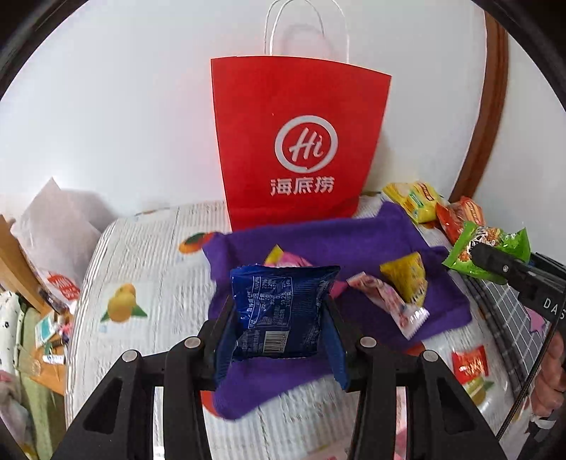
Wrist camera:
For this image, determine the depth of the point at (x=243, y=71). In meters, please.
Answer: Around 0.173 m.
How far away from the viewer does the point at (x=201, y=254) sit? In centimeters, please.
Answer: Around 32.7 cm.
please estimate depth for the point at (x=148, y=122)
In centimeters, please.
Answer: Around 28.1 cm.
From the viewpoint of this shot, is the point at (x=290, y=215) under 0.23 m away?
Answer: No.
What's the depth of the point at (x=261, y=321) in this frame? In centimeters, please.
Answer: Around 9.8 cm.
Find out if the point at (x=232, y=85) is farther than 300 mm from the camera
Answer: No.
